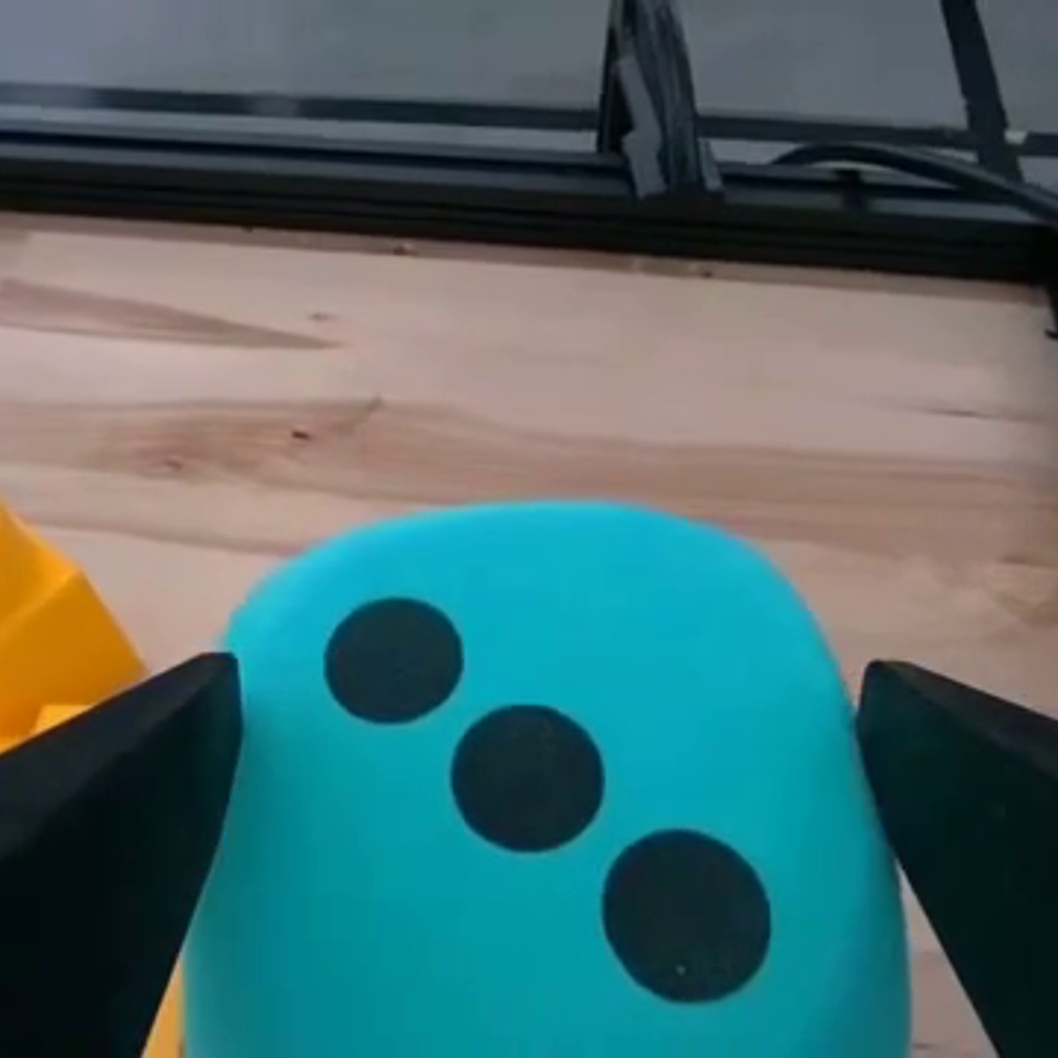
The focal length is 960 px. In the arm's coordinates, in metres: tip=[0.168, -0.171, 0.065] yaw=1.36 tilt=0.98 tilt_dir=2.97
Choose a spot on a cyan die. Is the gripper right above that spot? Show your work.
Cyan die: pixel (536, 794)
Spot straight below the gripper: (555, 697)
Offset right in the image ≈ -0.003 m
Offset up in the image ≈ -0.012 m
Image right, in the arm's axes = (cos(yaw), sin(yaw)) = (cos(1.36), sin(1.36)) = (0.209, 0.978)
Image up, in the arm's axes = (-sin(yaw), cos(yaw)) = (-0.978, 0.209)
Move = offset right × image right + offset up × image up = -0.003 × (0.209, 0.978) + (-0.012) × (-0.978, 0.209) = (0.011, -0.005) m
Target = tip + move = (0.168, -0.171) + (0.011, -0.005) = (0.179, -0.176) m
Distance to move = √(0.011² + (-0.005)²) = 0.012 m
Lined up (within 0.02 m)? 0.012 < 0.02, so yes
